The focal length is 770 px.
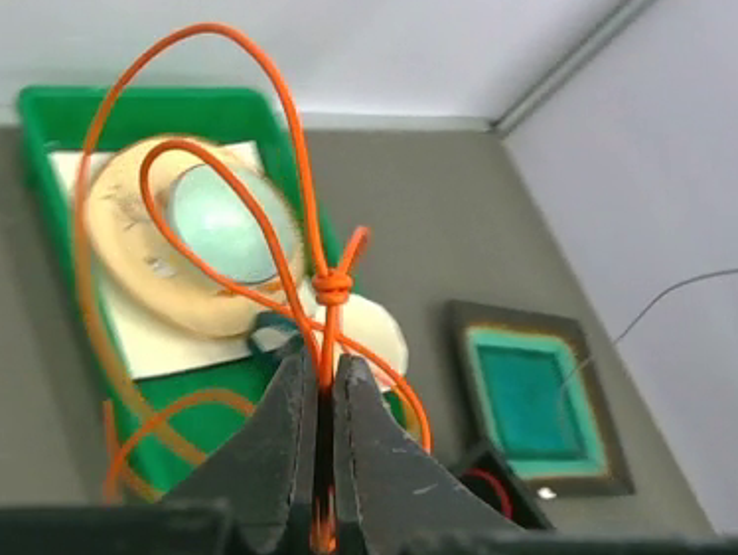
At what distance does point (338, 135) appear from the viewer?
89.1cm

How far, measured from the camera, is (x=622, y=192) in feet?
3.271

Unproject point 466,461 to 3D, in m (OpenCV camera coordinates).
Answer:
(0.080, 0.152, 0.645)

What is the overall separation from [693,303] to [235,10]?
0.628m

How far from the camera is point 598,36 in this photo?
983 millimetres

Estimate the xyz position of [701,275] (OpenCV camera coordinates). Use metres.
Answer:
(0.392, -0.002, 0.934)

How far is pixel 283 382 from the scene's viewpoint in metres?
0.124

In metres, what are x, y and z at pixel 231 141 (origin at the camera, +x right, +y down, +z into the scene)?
(-0.136, -0.134, 0.755)

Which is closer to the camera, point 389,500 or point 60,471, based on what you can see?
point 389,500

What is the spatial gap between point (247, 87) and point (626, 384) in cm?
57.5

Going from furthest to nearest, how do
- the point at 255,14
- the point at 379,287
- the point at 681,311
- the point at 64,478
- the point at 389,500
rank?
the point at 681,311, the point at 379,287, the point at 255,14, the point at 64,478, the point at 389,500

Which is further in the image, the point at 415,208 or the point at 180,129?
the point at 415,208

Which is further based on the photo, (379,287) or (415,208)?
(415,208)

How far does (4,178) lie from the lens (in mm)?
620

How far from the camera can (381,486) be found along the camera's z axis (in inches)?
3.27

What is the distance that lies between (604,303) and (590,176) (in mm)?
166

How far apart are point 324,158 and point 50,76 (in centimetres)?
30.5

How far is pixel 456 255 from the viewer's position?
2.951 feet

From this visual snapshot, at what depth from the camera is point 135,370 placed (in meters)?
0.580

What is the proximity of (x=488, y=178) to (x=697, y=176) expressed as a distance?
0.811ft

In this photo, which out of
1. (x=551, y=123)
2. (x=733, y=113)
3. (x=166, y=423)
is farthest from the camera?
(x=551, y=123)

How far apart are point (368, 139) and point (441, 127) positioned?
0.142 metres

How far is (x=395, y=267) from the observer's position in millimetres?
831
